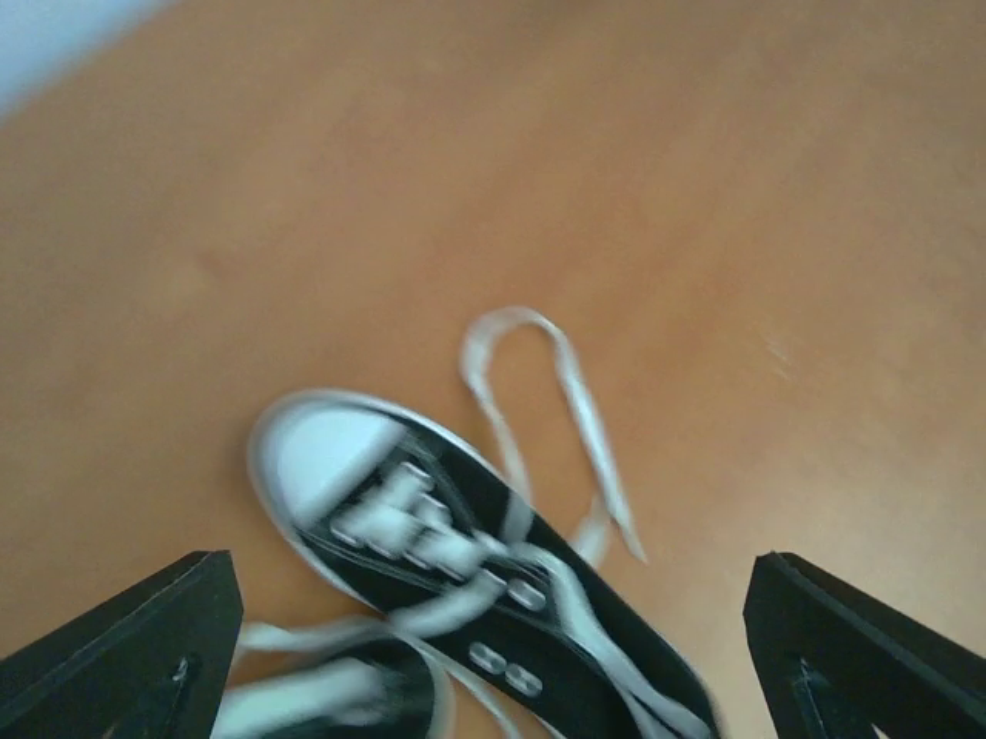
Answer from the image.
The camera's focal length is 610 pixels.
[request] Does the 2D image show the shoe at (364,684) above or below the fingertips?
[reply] The shoe at (364,684) appears below the fingertips in the 2D image.
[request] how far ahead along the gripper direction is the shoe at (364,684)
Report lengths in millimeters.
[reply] The shoe at (364,684) is 107 mm ahead.
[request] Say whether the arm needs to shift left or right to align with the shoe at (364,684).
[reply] Left, judging by the image.
